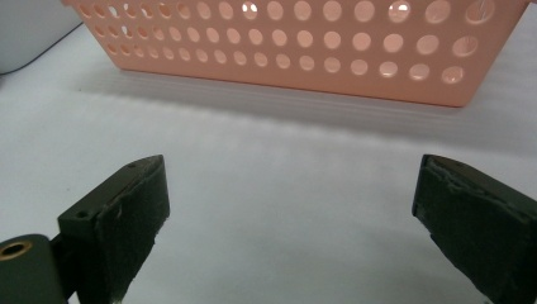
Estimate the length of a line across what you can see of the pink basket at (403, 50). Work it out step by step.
True size ≈ 25.9 cm
Edge pixels: (108, 53), (497, 53)
Size in pixels = 497 - 108 = 389 px
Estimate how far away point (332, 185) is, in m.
0.13
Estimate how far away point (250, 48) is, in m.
0.17
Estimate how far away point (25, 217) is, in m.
0.15
